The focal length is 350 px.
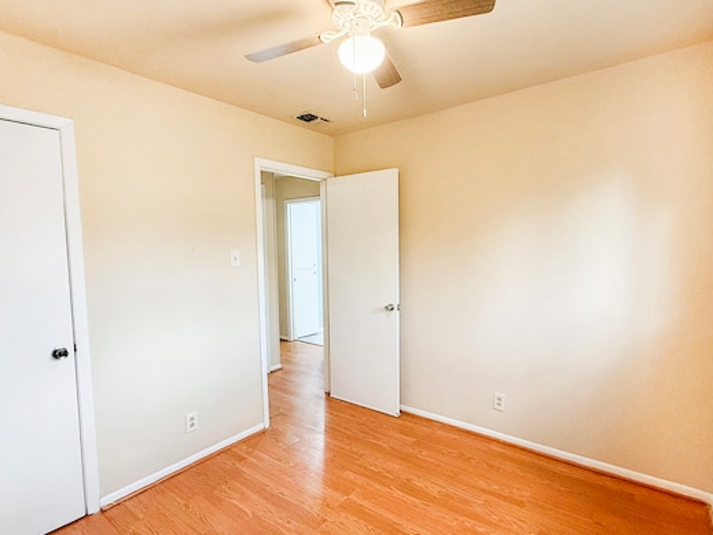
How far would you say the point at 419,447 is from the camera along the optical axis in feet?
7.86

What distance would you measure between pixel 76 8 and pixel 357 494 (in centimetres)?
264

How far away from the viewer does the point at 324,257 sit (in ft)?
11.0

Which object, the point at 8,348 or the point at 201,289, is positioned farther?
the point at 201,289

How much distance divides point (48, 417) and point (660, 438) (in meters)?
3.20

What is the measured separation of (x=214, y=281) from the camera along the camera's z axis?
2.46 m

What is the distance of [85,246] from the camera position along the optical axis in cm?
190

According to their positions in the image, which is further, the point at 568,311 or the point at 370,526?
the point at 568,311

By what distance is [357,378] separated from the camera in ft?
10.1

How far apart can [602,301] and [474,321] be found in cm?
81

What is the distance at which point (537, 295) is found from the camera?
2.23 m

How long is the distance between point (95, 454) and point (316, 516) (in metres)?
1.22

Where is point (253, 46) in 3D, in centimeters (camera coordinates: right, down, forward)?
(-50, -109, 178)

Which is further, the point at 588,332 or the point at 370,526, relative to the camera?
the point at 588,332

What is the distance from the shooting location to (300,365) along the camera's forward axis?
4.23m

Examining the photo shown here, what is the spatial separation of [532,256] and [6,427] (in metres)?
2.92

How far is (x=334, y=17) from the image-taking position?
1.25 metres

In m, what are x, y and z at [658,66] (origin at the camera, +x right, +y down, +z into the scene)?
(1.59, -1.05, 1.77)

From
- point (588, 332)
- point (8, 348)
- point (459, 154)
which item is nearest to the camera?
point (8, 348)

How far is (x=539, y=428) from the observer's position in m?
2.26

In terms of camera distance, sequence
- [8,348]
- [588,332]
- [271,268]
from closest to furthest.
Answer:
[8,348] → [588,332] → [271,268]

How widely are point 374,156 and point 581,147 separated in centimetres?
156

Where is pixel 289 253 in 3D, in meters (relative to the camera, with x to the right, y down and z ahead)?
(-0.96, -0.20, 5.18)
